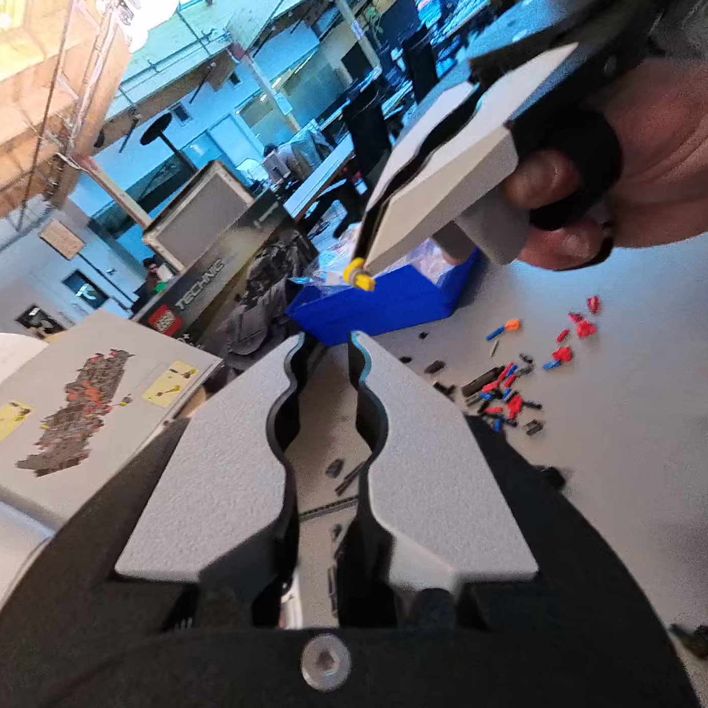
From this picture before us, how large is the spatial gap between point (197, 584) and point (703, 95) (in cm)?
23.2

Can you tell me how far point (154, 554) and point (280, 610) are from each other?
0.380 meters

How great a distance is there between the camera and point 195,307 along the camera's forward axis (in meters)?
0.624

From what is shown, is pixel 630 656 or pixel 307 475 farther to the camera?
pixel 307 475

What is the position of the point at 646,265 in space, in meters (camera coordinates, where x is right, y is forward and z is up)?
(0.283, 0.425, 0.085)

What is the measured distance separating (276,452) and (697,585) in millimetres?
269

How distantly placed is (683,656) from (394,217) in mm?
261

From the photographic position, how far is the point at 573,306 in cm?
44.4

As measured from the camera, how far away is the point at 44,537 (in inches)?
12.56

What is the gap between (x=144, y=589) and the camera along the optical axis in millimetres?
57

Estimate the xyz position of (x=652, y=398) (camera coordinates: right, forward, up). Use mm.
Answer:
(223, 322, -35)

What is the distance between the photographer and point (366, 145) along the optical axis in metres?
2.408

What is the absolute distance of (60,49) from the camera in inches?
160.68

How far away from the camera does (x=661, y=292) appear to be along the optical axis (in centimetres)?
39.1

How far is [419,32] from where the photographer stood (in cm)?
297.0

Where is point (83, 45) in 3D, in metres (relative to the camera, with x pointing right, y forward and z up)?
(-3.225, 4.860, 3.619)

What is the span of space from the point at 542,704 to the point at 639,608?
0.080 ft

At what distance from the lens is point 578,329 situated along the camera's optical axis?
0.405 m

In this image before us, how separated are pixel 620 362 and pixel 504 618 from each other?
367mm
